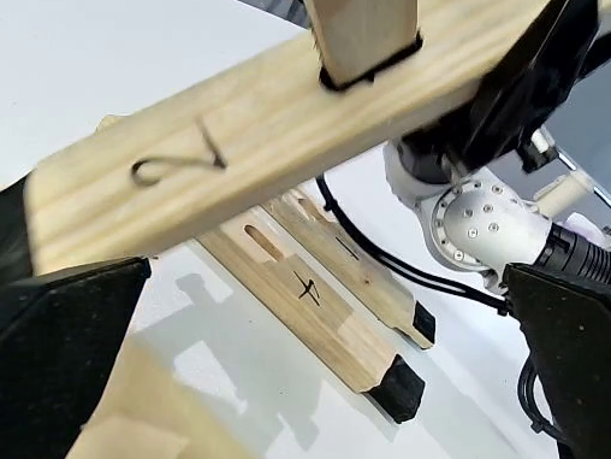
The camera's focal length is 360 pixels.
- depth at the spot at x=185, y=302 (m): 0.186
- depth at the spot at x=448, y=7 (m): 0.110
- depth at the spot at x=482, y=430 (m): 0.256
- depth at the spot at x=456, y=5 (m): 0.109
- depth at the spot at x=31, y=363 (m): 0.064
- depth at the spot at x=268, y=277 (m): 0.207
